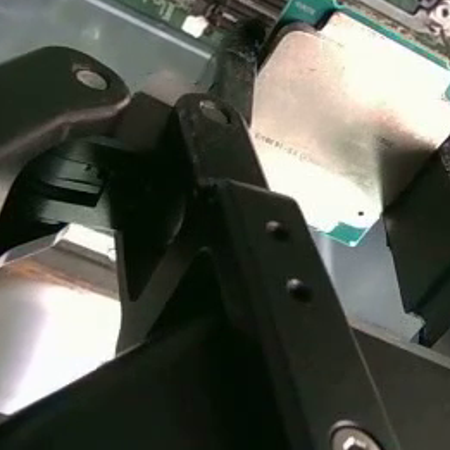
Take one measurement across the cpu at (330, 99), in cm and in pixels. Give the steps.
True size: about 4.4 cm
Opposite edges: (272, 51), (415, 171)
Apparent size = sqrt((415 - 272)^2 + (171 - 51)^2) = 187 px
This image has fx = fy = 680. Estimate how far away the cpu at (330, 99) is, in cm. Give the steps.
Depth = focal length * true size / apparent size = 680 * 4.4 / 187 = 16.0 cm
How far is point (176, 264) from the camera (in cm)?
9.7
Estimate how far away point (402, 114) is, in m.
0.153
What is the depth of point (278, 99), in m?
0.148
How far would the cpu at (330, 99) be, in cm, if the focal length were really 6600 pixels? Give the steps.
Depth = focal length * true size / apparent size = 6600 * 4.4 / 187 = 155.3 cm
